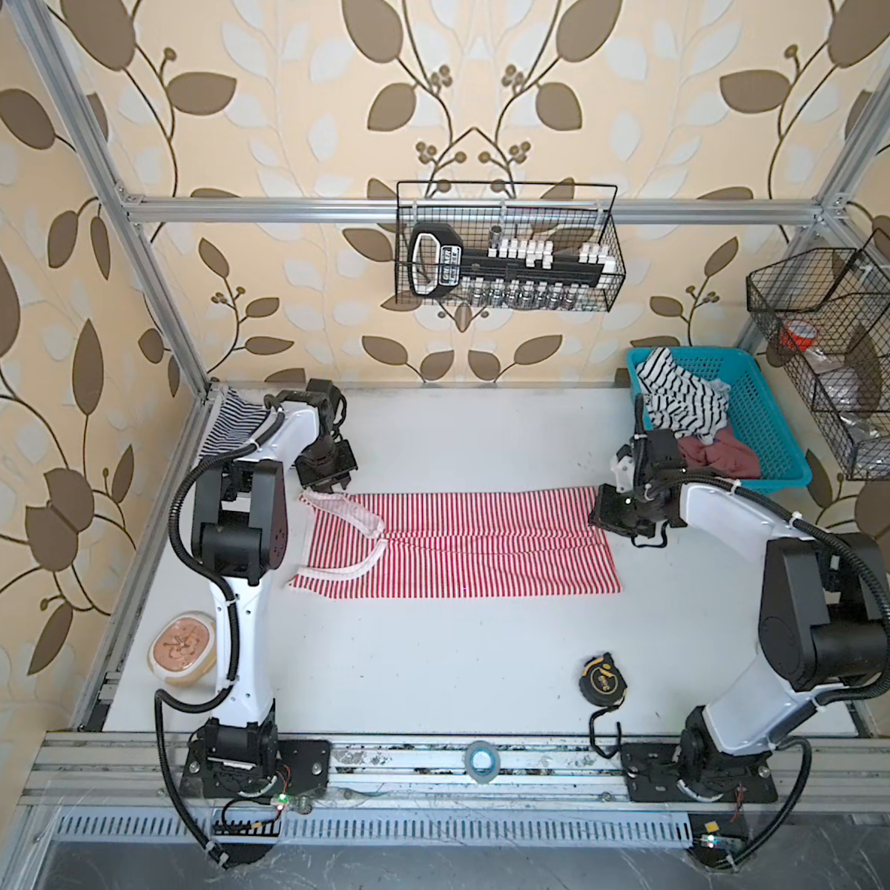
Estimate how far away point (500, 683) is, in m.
0.835
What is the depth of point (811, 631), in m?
0.475
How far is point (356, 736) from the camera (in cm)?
79.5
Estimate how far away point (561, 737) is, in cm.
78.9
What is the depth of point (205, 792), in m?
0.734
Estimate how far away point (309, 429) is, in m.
0.773
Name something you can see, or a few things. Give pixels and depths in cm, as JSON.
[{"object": "black white tool rack", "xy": [505, 271], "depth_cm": 85.7}, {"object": "red cap plastic bottle", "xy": [833, 373], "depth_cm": 71.5}, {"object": "aluminium front rail", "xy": [61, 770], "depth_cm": 76.8}, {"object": "small tape roll on rail", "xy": [483, 761], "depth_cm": 76.5}]
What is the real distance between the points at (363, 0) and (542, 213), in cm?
39.6
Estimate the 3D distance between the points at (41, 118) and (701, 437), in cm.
122.4
